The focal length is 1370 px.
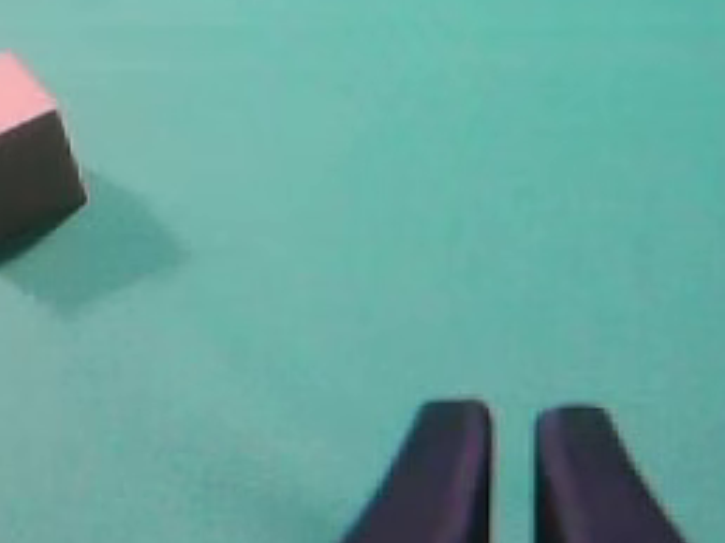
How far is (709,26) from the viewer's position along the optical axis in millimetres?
370

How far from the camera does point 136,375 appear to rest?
0.31m

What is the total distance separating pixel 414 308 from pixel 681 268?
6.1 cm

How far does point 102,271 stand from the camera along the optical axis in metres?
0.34

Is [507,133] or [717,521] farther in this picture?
[507,133]

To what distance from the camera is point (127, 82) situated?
38.6 centimetres

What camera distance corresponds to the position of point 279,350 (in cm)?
31.1

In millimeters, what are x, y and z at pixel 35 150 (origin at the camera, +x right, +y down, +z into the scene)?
(-76, -29, 331)

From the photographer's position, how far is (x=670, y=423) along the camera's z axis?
0.28 meters

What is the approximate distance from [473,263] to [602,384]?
1.79 inches

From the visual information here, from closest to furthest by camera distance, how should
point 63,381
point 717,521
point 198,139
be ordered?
point 717,521
point 63,381
point 198,139

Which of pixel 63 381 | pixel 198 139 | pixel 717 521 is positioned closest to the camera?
pixel 717 521

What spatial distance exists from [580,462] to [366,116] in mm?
265

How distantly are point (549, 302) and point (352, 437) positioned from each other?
54 millimetres

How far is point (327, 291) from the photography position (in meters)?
0.32

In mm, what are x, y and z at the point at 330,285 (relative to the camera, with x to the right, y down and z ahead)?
(-7, 3, 322)

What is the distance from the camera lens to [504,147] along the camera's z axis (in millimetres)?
347

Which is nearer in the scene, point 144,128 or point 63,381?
point 63,381

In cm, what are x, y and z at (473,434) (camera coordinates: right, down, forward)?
(0.9, 1.3, 10.9)

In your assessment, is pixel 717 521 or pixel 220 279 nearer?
pixel 717 521

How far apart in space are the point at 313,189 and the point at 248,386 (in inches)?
2.38

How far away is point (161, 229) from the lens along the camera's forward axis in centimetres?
34.3

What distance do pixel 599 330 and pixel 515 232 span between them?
0.119ft
